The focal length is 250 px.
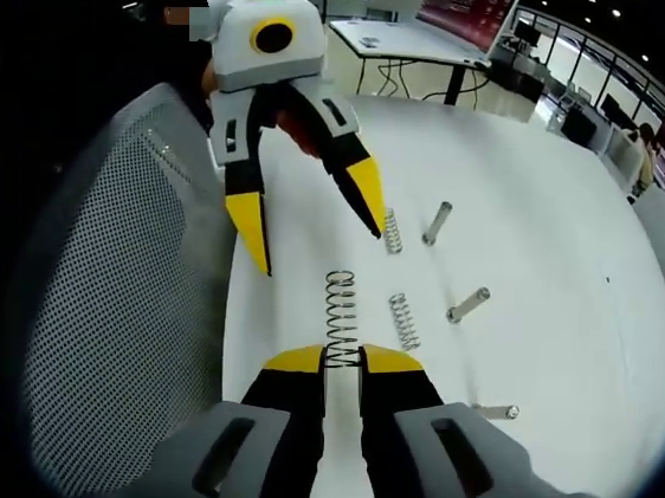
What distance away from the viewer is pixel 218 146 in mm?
137

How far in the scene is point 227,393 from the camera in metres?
0.175

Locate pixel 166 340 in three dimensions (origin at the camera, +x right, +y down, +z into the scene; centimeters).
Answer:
(-14.5, 8.1, 17.4)

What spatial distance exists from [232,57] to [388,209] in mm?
229

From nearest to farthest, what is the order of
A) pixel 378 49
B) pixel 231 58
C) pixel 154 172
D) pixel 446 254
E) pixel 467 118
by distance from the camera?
pixel 231 58, pixel 154 172, pixel 446 254, pixel 378 49, pixel 467 118

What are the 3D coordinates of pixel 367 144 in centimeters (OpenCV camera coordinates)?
(5.4, -16.1, 36.3)

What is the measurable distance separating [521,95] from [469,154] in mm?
4753

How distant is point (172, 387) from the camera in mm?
160

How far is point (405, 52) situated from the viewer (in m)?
0.293

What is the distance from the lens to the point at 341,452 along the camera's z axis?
152 mm

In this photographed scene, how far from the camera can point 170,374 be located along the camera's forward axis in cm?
16.6

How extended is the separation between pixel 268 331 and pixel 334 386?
74 millimetres

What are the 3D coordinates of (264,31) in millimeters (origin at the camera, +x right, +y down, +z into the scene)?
(-38, -119, 96)

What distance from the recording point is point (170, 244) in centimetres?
20.2

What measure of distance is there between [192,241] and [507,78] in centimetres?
506.9

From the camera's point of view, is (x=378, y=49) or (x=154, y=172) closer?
(x=154, y=172)

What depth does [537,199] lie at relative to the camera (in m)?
0.327

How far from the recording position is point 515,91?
290.5 cm

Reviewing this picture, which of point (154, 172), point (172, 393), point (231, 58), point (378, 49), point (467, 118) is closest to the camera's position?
point (231, 58)

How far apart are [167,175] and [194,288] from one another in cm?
11.6

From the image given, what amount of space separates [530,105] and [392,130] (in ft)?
14.521

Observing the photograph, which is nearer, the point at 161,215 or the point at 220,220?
the point at 161,215

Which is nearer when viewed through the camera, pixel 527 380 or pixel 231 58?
pixel 231 58
